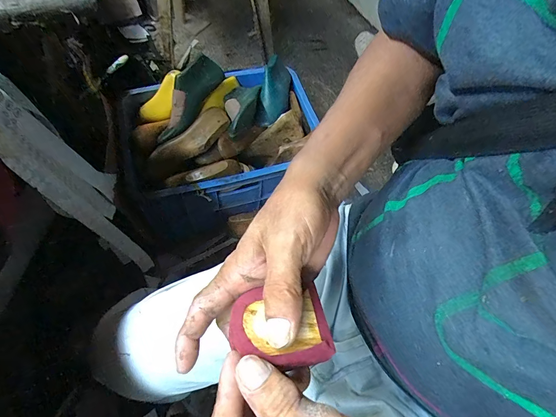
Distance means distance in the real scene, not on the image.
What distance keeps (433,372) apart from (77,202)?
0.433 meters

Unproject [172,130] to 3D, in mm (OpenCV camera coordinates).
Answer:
(-276, -202, 837)

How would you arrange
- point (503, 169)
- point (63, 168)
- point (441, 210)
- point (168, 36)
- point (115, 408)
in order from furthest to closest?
1. point (168, 36)
2. point (115, 408)
3. point (63, 168)
4. point (441, 210)
5. point (503, 169)

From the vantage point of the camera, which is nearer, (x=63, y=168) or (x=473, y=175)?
(x=473, y=175)

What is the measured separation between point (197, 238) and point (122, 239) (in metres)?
0.418

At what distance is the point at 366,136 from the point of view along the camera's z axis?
0.970ft

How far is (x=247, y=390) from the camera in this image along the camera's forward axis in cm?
18.6

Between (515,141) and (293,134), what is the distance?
2.213ft

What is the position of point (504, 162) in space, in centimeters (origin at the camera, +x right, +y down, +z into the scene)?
(15.2, -3.1, 22.4)

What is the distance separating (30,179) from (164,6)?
3.501ft

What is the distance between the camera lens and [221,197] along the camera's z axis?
85.9 centimetres

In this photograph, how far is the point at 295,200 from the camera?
0.745 ft

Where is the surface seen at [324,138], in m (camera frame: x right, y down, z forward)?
(0.039, -0.059, 0.277)

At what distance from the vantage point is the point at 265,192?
90.9 cm

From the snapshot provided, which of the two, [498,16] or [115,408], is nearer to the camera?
[498,16]

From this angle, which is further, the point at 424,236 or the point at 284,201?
the point at 424,236

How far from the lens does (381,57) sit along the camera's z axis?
322mm

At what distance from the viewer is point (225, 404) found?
0.186 meters

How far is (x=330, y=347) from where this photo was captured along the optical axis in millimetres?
213

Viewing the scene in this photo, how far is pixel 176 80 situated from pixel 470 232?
79.6cm

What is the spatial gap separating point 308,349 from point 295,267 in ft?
0.177

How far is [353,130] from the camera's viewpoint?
28.7 centimetres

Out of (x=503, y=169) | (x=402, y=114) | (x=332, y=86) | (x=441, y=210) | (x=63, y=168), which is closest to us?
(x=503, y=169)
